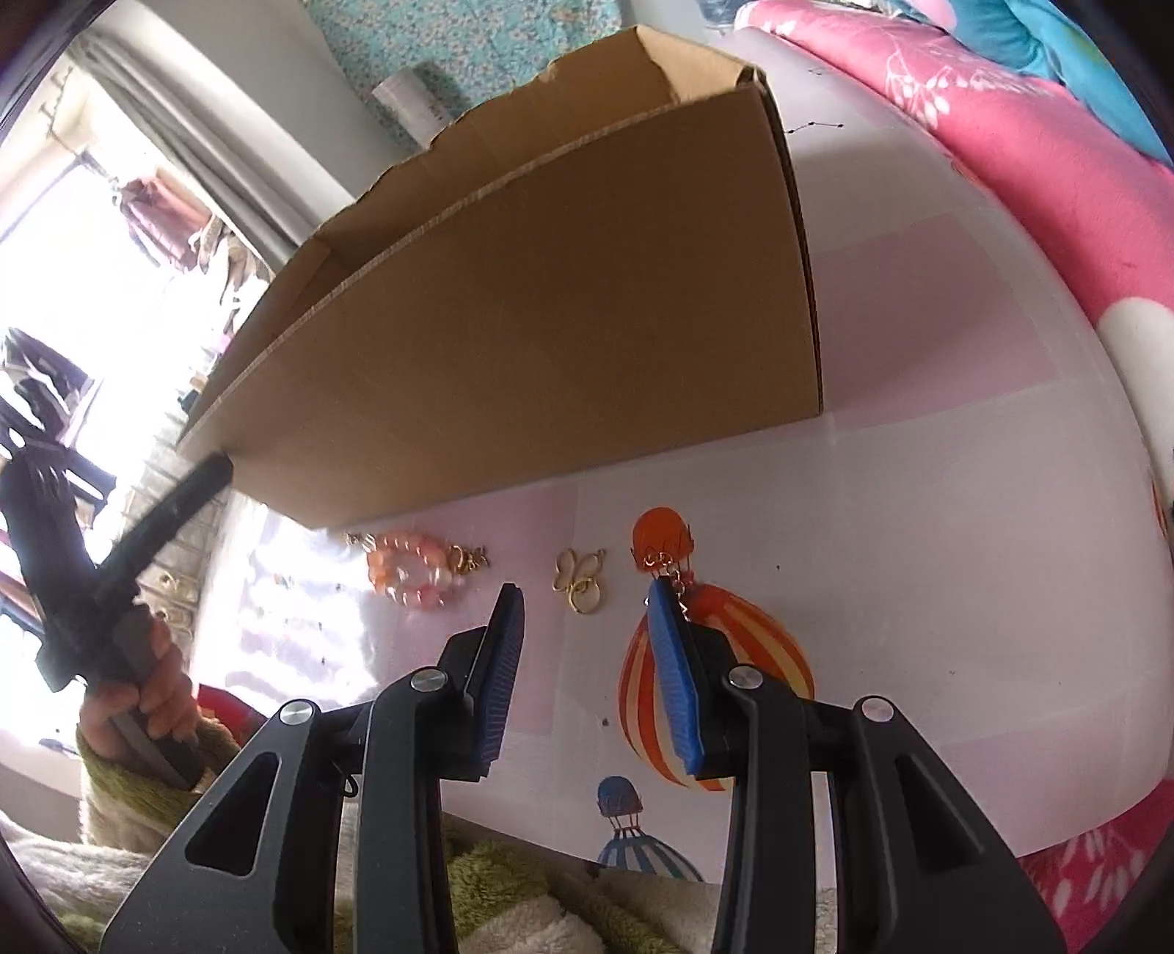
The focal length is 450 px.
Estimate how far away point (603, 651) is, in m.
0.142
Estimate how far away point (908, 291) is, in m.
0.133
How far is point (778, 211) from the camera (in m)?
0.076
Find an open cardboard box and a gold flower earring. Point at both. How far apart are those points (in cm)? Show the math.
Open cardboard box: pixel (550, 308), depth ≈ 10.8 cm
Gold flower earring: pixel (580, 583), depth ≈ 15.7 cm
Gap in the image plane ≈ 8.0 cm
Depth gap = 15.7 - 10.8 = 4.9 cm
Distance = √(gap in the image plane² + depth gap²) = √(8.0² + 4.9²) = 9.4 cm
